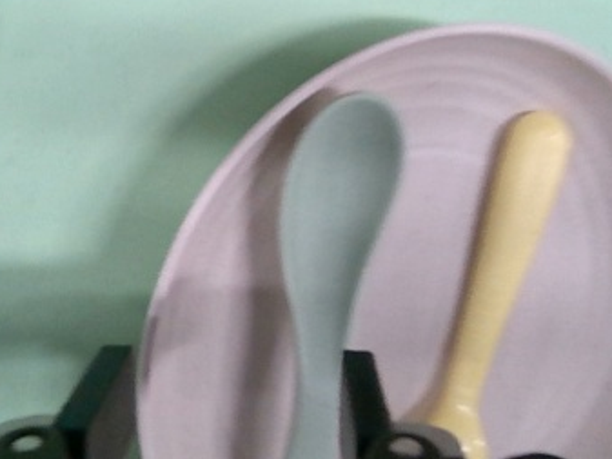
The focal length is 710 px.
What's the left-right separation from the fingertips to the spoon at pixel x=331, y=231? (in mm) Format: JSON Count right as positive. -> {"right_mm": 24}
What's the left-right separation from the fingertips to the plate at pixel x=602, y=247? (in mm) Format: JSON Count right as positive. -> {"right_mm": 120}
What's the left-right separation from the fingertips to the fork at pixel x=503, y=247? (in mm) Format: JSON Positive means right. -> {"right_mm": 80}
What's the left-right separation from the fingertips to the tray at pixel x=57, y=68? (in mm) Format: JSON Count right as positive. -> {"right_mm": -45}
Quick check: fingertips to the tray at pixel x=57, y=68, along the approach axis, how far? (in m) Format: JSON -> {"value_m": 0.019}
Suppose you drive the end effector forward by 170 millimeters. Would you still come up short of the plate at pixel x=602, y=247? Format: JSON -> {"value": false}
